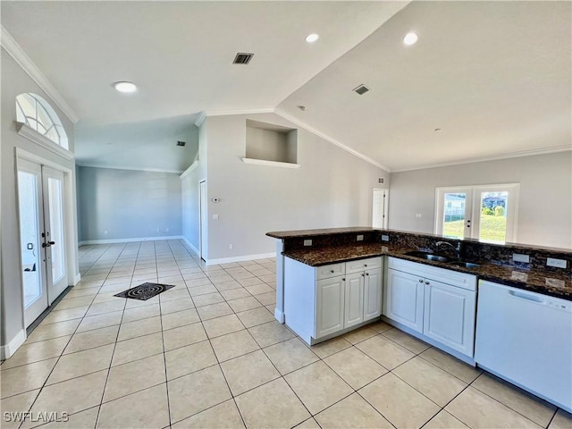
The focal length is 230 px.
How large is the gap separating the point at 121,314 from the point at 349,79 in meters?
5.08

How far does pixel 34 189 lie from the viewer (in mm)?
2844

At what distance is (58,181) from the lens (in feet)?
11.8

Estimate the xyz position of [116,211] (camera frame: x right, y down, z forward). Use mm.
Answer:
(-6093, -113, 8375)

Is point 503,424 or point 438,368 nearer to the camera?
point 503,424

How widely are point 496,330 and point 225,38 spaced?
3763 mm

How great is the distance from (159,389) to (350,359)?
1.63 m

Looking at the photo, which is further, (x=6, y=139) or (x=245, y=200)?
(x=245, y=200)

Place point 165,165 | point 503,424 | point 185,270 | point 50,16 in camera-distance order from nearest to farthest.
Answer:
point 503,424
point 50,16
point 185,270
point 165,165

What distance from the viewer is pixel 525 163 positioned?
579 cm

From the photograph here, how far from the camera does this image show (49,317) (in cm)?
291

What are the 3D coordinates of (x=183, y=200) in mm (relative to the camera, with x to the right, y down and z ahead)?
(-4011, -543, 9125)

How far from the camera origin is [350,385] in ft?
6.07

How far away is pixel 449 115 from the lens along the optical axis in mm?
4582

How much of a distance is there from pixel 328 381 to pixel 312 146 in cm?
587

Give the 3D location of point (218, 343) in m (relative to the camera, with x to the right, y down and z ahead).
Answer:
(-0.70, 1.34, 2.41)

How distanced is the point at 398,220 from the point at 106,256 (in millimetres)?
9418

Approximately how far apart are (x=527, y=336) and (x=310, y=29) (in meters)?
3.57

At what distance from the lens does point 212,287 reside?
3.99 metres

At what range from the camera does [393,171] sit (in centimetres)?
878

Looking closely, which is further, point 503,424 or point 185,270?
point 185,270

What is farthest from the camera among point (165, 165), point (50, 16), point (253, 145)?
point (165, 165)

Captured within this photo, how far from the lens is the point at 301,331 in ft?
8.23
